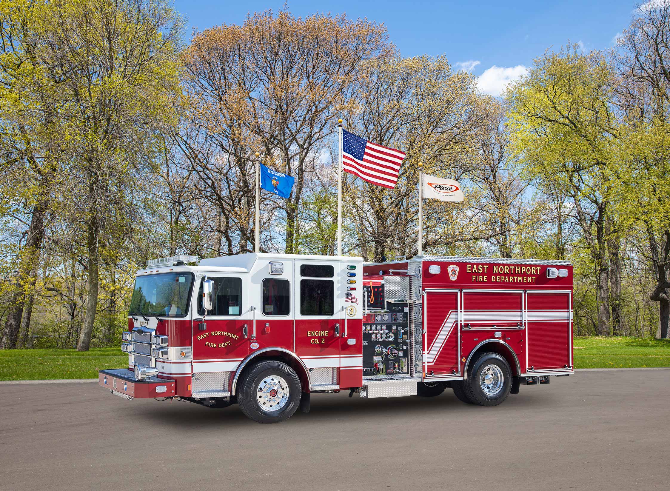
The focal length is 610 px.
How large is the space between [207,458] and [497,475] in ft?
11.7

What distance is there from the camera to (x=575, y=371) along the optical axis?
19172 mm

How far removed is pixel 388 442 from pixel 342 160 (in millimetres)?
8720

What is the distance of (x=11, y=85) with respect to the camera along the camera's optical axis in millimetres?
26031

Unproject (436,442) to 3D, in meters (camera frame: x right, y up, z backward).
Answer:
(1.46, -2.85, -8.84)

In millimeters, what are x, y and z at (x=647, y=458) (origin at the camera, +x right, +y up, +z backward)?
(4039, -2753, -7926)

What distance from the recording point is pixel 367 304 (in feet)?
37.6

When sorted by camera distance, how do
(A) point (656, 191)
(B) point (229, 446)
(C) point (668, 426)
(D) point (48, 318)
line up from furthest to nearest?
1. (D) point (48, 318)
2. (A) point (656, 191)
3. (C) point (668, 426)
4. (B) point (229, 446)

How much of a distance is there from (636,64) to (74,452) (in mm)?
38252

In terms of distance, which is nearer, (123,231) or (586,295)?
(123,231)

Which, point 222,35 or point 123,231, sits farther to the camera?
point 222,35

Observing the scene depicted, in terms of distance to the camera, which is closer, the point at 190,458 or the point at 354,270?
the point at 190,458

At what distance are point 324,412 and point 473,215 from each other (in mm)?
23623

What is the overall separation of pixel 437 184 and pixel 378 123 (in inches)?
753

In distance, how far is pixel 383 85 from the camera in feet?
112

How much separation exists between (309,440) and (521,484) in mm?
3352

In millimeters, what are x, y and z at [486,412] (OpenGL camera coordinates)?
(2861, -3148, -11539)

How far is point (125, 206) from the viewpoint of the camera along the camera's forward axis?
23828mm

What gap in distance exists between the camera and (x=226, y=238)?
32656mm

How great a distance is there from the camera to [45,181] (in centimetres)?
2400

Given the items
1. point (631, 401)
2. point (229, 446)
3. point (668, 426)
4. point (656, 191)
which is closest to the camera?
point (229, 446)

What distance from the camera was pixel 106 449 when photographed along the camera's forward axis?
828cm

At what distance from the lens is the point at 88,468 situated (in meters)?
7.29
